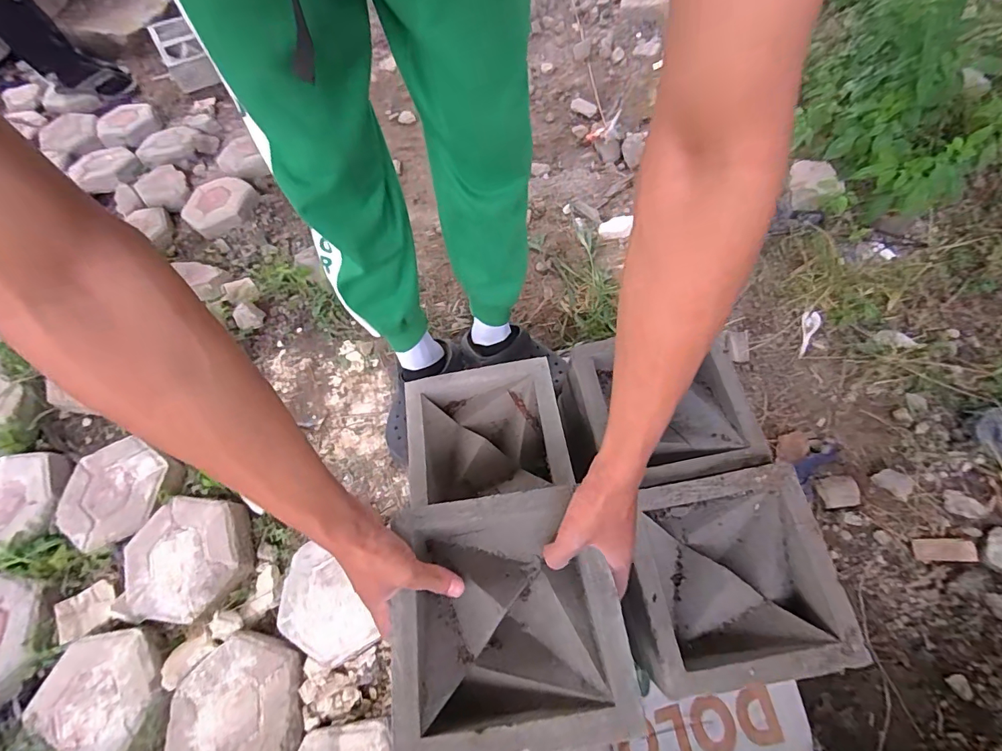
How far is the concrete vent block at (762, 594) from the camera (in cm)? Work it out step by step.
Edges: (622, 612), (836, 569)
True span ≈ 23.4 cm
Apparent span = sqrt((836 - 622)^2 + (612 - 569)^2) = 218 px
Focal length ≈ 450 px
Depth = focal length * true span / apparent span = 450 * 23.4 / 218 = 48.3 cm
